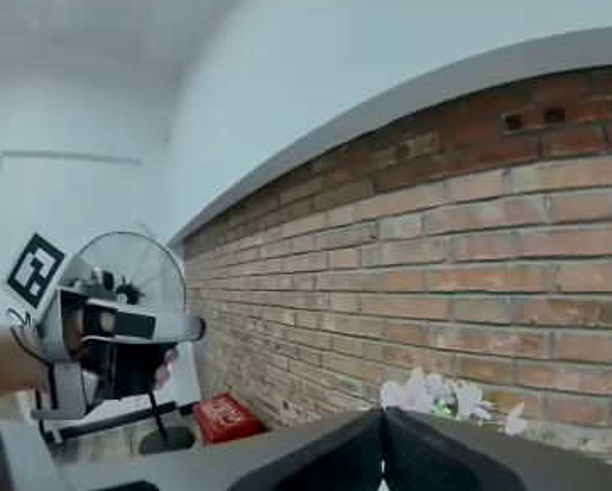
Next: point (x=579, y=276) or point (x=518, y=95), which is closer to the camera? Point (x=579, y=276)
what is distance between point (x=579, y=276) and point (x=210, y=90) 67.1 inches
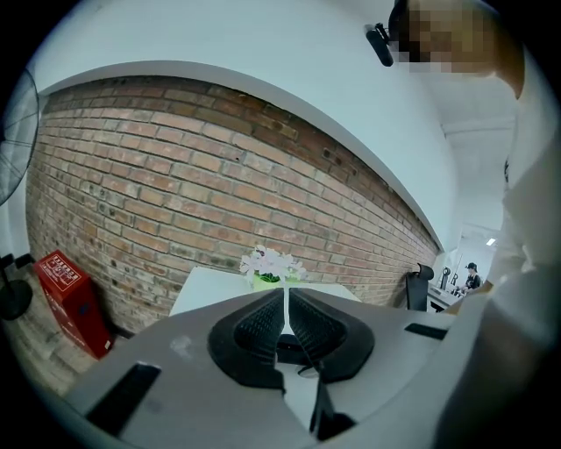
Next: point (x=293, y=302) or point (x=308, y=186), which is closer to the camera? Point (x=293, y=302)
what is distance between point (x=308, y=186) and point (x=338, y=307) 20.9 inches
